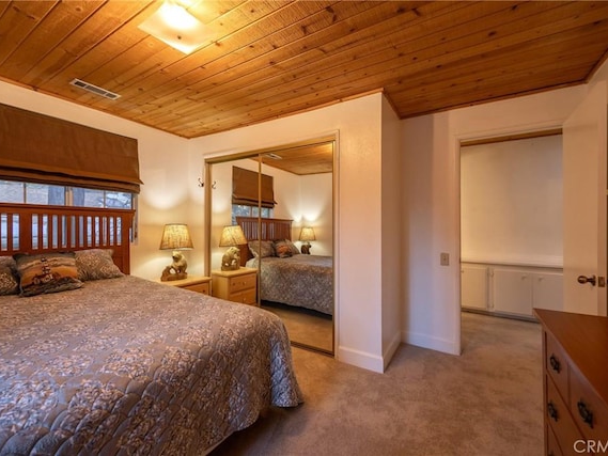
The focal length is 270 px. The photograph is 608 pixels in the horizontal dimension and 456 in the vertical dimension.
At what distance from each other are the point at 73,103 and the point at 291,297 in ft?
9.62

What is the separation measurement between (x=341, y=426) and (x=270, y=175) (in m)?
2.36

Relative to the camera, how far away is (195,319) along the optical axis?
1445mm

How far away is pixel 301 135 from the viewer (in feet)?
8.87

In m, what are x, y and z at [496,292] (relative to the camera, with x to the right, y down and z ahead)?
(2.56, 0.85, 3.64)

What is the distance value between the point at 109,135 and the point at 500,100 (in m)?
3.88

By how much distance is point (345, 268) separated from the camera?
98.0 inches

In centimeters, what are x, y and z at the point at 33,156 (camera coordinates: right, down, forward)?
(-235, -62, 227)

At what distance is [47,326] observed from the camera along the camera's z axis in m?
1.30

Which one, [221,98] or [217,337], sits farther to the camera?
[221,98]

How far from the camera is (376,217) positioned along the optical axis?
7.66ft

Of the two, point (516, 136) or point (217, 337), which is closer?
point (217, 337)

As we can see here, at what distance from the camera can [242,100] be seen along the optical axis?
8.44 ft

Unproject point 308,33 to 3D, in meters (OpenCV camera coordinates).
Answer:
(0.02, -1.21, 1.67)

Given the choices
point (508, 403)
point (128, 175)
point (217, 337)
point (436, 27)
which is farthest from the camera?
point (128, 175)

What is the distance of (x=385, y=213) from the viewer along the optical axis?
2.44 metres

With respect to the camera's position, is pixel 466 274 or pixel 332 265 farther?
pixel 466 274

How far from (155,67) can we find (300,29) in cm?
119

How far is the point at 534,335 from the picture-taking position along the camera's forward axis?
10.2 ft

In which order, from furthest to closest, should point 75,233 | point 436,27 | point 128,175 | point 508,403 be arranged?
point 128,175 > point 75,233 > point 508,403 > point 436,27

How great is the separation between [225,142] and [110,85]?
124 centimetres

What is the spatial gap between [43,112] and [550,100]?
4452 mm

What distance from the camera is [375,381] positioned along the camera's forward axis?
2168 millimetres
